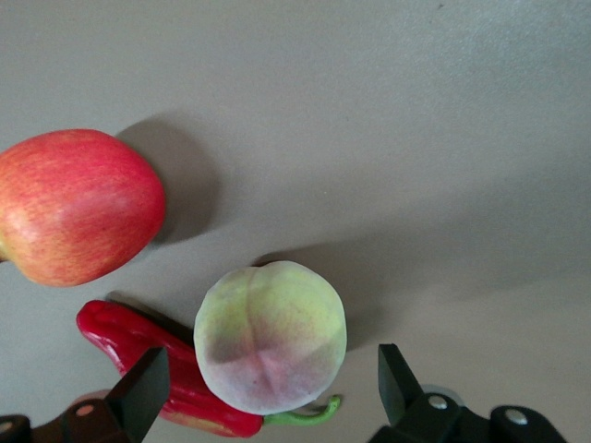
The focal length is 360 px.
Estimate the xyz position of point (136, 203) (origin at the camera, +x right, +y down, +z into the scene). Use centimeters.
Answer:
(-7.4, -0.9, 16.3)

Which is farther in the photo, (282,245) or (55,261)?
(282,245)

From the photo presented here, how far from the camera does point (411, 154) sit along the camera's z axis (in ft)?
0.614

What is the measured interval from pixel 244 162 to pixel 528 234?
15.9 cm

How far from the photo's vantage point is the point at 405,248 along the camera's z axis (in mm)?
200

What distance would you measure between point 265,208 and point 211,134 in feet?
0.168

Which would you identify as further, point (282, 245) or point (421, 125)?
point (282, 245)

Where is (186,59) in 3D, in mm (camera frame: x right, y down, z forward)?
(-60, -89, 192)

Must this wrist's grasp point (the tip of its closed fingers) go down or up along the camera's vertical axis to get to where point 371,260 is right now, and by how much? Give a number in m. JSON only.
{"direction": "up", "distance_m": 0.038}

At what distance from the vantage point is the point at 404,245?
200mm

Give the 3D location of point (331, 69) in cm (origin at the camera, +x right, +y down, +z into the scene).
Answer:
(1.8, -7.9, 18.3)

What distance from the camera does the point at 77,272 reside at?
157 mm

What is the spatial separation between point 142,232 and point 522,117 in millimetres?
193

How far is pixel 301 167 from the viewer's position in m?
0.198

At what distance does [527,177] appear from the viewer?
181 mm

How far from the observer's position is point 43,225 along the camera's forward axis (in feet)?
0.466

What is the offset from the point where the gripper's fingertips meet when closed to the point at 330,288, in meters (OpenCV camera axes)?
(0.028, -0.025, 0.027)

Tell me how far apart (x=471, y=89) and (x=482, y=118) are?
0.051 feet

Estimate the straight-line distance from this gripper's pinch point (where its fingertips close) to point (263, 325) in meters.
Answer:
0.013

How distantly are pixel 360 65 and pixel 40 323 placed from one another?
270mm

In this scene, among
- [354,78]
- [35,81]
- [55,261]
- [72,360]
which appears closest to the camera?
[55,261]

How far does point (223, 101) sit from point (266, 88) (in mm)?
25

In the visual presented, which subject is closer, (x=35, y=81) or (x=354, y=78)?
(x=354, y=78)

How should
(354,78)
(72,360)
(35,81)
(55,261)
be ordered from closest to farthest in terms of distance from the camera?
(55,261) → (354,78) → (35,81) → (72,360)

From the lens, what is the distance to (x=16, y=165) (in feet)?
0.469

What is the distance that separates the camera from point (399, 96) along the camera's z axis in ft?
0.594

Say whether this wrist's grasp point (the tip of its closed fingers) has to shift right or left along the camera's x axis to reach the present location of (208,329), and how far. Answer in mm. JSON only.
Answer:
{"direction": "left", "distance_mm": 32}
